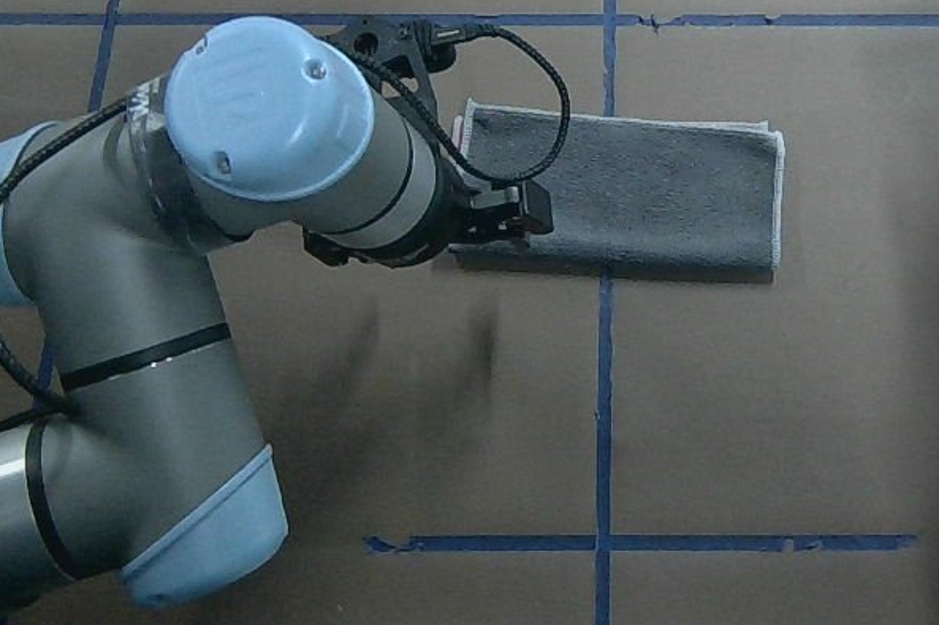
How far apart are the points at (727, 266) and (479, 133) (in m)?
0.215
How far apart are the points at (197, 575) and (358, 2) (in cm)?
51.9
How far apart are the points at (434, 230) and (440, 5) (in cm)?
32.7
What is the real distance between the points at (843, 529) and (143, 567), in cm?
46.1
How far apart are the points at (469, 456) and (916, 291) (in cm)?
34.6
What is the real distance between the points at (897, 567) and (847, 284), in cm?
19.8
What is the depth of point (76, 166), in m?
0.482
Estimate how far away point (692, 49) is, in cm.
89.0
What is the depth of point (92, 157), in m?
0.483
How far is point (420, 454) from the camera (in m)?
0.775
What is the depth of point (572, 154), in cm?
84.3
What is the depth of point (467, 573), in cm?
74.7
